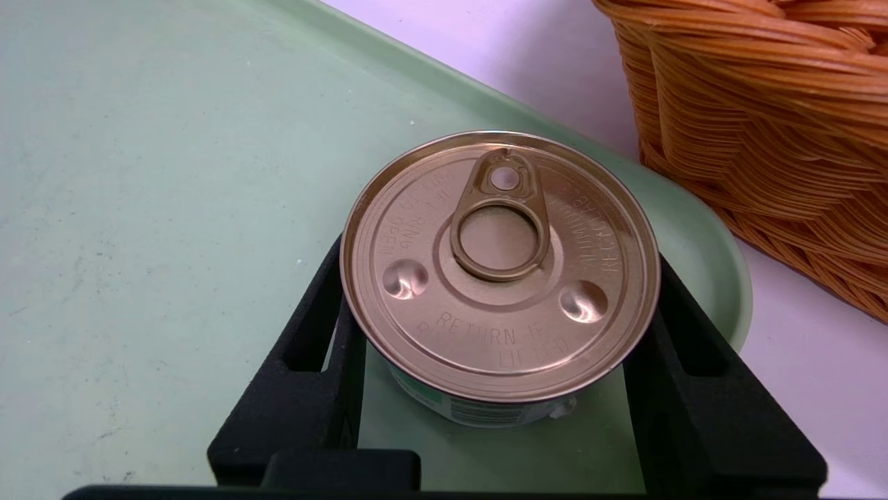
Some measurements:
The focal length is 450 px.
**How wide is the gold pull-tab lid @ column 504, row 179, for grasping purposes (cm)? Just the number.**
2.0

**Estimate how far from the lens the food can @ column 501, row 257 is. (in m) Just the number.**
0.094

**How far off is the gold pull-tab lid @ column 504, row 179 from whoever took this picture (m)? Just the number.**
0.103

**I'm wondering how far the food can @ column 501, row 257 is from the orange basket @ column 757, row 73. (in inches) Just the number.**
2.0

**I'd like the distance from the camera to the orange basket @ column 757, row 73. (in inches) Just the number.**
2.4

